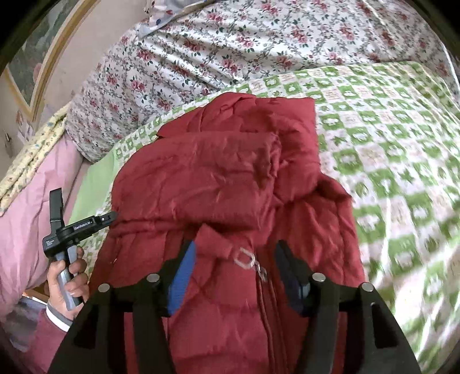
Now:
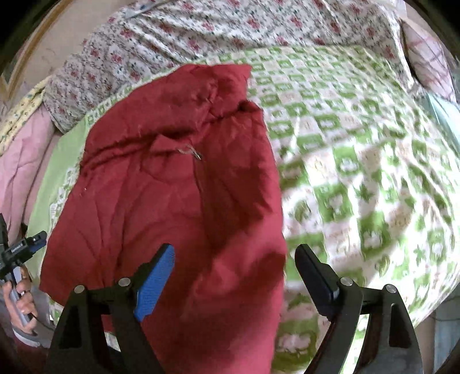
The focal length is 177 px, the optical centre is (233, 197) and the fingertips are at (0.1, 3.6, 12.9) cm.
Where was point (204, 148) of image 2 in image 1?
[269, 256]
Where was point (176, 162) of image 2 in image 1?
[232, 279]
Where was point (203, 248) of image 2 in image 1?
out of view
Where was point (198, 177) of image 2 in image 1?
[264, 311]
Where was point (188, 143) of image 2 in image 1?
[246, 246]
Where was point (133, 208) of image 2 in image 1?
[177, 325]
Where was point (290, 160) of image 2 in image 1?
[379, 286]
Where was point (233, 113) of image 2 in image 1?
[307, 196]
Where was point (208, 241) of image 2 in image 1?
out of view
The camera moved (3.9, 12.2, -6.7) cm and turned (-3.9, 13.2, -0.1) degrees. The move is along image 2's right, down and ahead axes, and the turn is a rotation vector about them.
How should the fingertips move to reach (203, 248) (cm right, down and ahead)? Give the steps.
Match in image 1: out of view, so can't triangulate
Estimated depth ~ 16.0 cm
Right of the camera ~ -2.8 cm
Down from the camera ~ 4.8 cm
From the fingertips = (right, down, depth) - fingertips = (-2.8, 4.8, 16.0) - (0.1, 3.6, 12.9) = (-2.9, 1.2, 3.1) cm
Is that point where the fingertips would close? no
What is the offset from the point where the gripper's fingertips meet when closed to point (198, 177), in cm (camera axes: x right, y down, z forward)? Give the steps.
Match in image 1: (264, 311)
Lens distortion: too large to triangulate
Estimated depth ~ 21.0 cm
Right of the camera = (x - centre x) * depth / focal length = (198 - 233) * 21.0 / 177 = -4.2 cm
Down from the camera = (y - centre y) * depth / focal length = (177 - 197) * 21.0 / 177 = -2.4 cm
From the fingertips = (right, down, depth) - fingertips = (-4.2, -2.4, 21.0) - (0.1, 3.6, 12.9) = (-4.3, -6.0, 8.1) cm
Is that point where the fingertips would close? no
